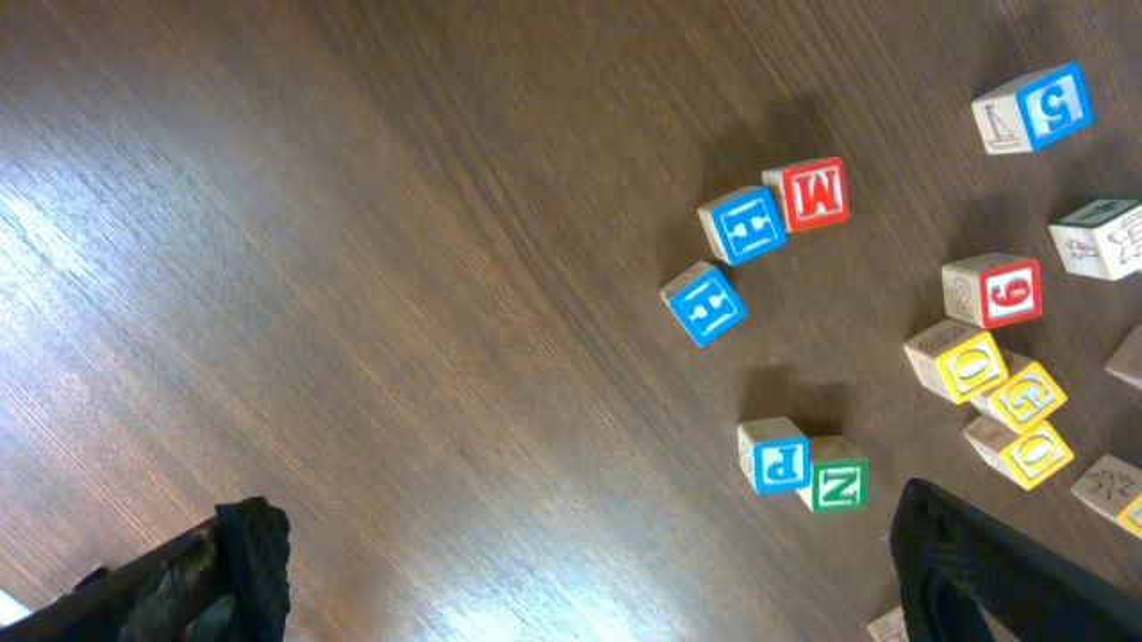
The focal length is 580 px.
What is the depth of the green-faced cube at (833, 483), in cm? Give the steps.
True size ≈ 4.0 cm
Edges: (833, 437), (833, 510)
Size in the image = 510 − 437 = 73 px
Distance = focal length × true size ÷ size in the image = 580 × 4.0 ÷ 73 = 31.8 cm
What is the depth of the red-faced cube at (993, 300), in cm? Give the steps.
True size ≈ 3.7 cm
Edges: (988, 256), (997, 327)
Size in the image = √((997 − 988)² + (327 − 256)²) = 72 px
Distance = focal length × true size ÷ size in the image = 580 × 3.7 ÷ 72 = 29.8 cm
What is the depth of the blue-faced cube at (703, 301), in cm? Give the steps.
True size ≈ 3.7 cm
Edges: (682, 273), (726, 332)
Size in the image = √((726 − 682)² + (332 − 273)²) = 74 px
Distance = focal length × true size ÷ size in the image = 580 × 3.7 ÷ 74 = 29.0 cm
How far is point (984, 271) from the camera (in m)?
0.288
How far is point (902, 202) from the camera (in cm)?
30.8
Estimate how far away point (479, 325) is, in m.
0.323
